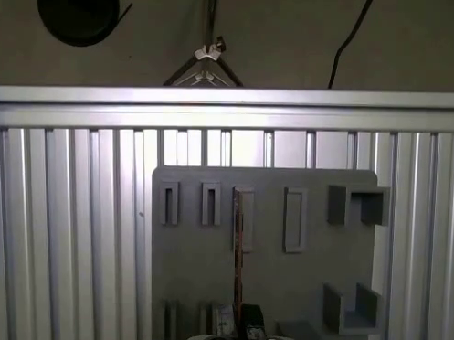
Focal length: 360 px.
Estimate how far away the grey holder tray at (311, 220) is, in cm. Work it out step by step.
Actual span ~ 20.5 cm
Edges: (153, 255), (372, 260)
Span in pixels = sqrt((372 - 153)**2 + (260 - 255)**2) = 219 px
Depth = focal length * actual span / span in pixels = 360 * 20.5 / 219 = 33.7 cm
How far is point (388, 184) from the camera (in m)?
0.34
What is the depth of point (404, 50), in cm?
116.8
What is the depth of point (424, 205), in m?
0.34
